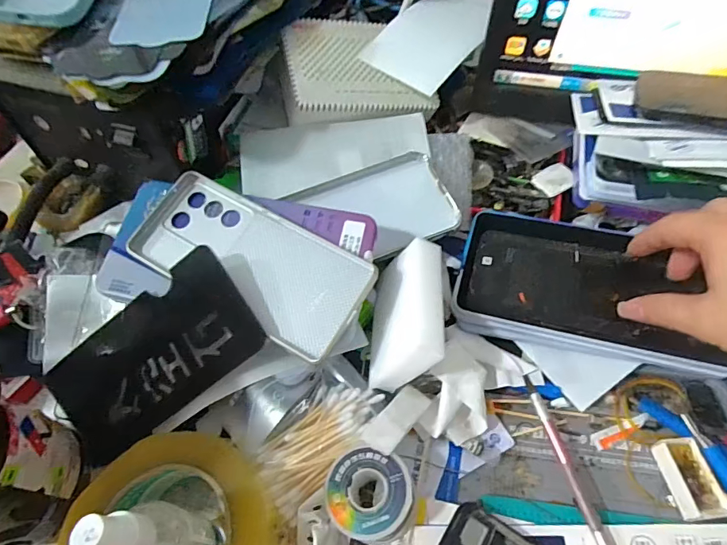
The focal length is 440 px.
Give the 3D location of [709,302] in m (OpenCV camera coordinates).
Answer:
(0.189, 0.017, 0.247)

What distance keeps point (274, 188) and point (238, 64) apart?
0.101m

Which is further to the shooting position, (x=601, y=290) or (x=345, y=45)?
(x=345, y=45)

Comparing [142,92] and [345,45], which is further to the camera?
[345,45]

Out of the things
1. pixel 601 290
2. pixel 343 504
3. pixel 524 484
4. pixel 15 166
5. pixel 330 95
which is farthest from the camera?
pixel 15 166

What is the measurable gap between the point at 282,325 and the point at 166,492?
0.467 ft

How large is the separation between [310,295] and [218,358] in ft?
0.239

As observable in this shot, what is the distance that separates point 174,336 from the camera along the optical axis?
29.4 centimetres

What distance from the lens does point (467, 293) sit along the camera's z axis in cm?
34.2

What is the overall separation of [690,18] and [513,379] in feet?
0.973

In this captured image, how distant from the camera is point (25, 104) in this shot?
0.392 m

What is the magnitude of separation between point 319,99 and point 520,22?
17.1cm

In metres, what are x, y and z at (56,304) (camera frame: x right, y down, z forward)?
(-0.246, 0.026, 0.346)

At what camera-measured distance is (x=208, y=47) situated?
0.334 meters

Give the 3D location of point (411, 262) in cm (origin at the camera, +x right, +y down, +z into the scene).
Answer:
(3.4, -0.6, 31.2)

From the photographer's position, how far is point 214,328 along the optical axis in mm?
287

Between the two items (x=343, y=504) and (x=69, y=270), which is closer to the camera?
(x=343, y=504)

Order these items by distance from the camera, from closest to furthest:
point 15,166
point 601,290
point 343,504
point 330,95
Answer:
point 343,504
point 601,290
point 330,95
point 15,166

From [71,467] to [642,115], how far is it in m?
0.460

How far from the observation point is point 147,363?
0.298 metres

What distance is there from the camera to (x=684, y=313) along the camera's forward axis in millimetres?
260

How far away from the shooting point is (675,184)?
32.9 centimetres

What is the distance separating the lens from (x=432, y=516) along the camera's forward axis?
28.1cm
